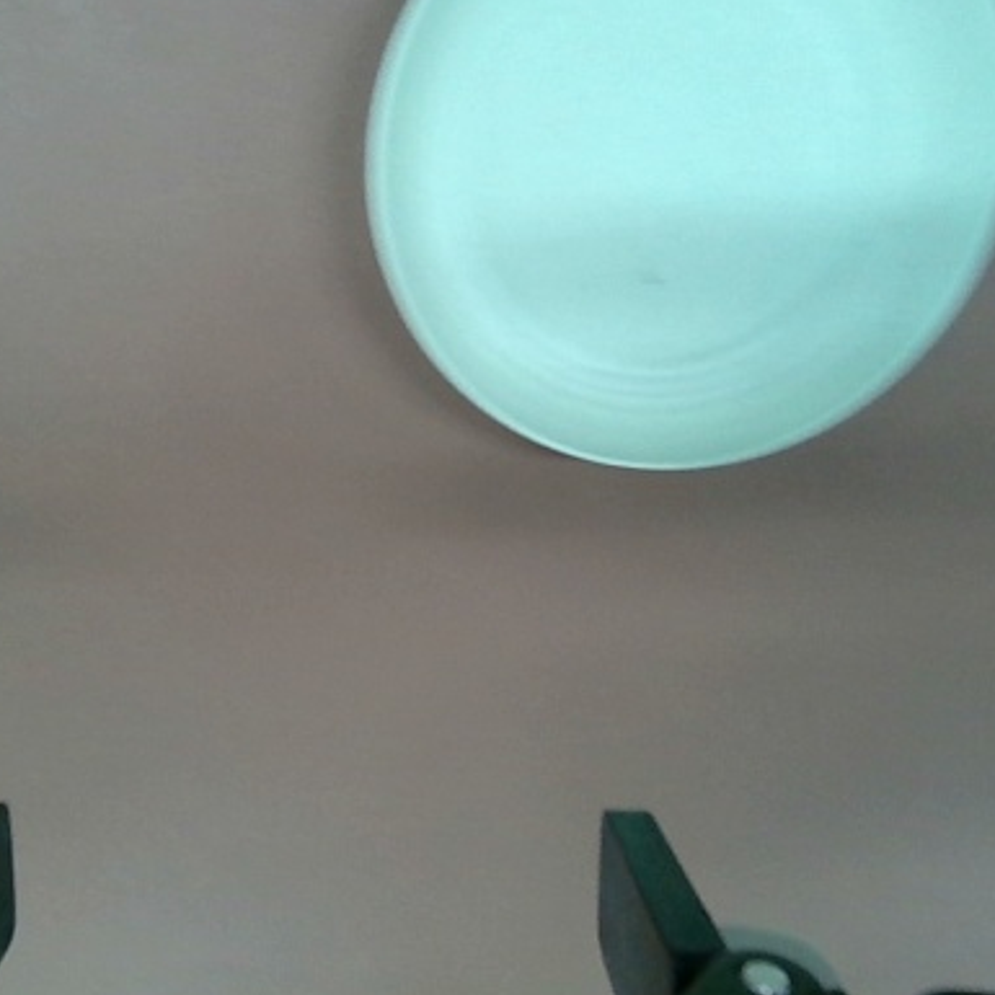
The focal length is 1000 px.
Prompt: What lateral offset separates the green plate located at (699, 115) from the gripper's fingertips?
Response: 0.130 m right.

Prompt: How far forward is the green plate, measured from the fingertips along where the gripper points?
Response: 0.222 m.

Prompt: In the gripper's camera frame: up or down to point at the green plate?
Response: Up.

